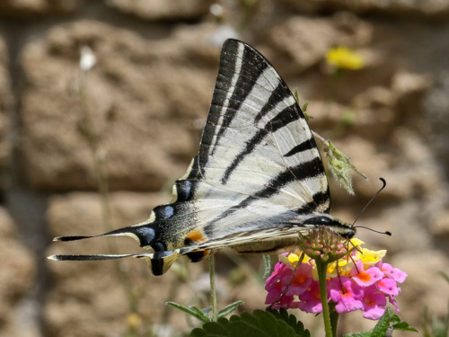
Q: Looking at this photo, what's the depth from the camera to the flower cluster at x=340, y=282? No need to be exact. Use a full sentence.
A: The flower cluster at x=340, y=282 sits 0.19 meters from the camera.
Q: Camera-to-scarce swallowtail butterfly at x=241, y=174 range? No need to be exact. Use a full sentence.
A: The distance between the lens and the scarce swallowtail butterfly at x=241, y=174 is 0.22 meters.
